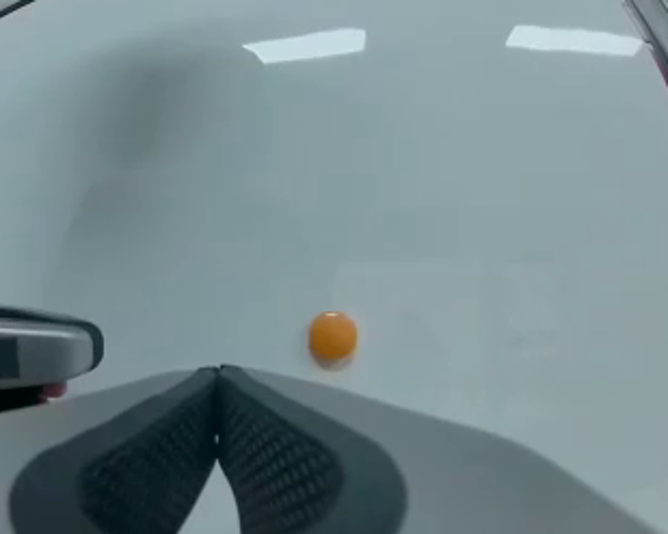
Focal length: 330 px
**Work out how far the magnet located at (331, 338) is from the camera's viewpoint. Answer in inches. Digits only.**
8.8

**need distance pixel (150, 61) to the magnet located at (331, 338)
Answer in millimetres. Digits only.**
304

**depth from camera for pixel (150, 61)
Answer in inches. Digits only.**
9.6

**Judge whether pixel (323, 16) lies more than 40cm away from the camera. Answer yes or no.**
no

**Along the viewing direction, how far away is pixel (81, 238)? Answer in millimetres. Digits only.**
222

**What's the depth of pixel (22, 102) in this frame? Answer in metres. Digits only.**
0.233

